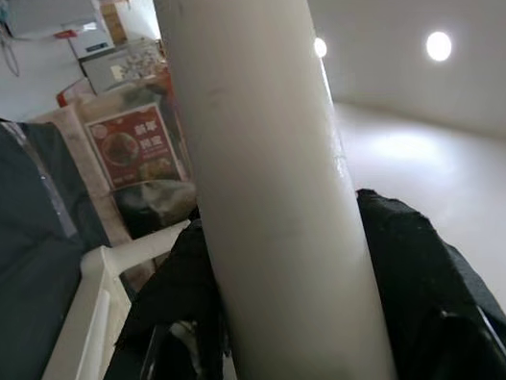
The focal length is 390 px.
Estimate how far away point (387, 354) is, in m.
0.064
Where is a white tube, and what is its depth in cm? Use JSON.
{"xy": [292, 263], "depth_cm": 6.2}
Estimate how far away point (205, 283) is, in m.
0.067
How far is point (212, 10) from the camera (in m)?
0.063
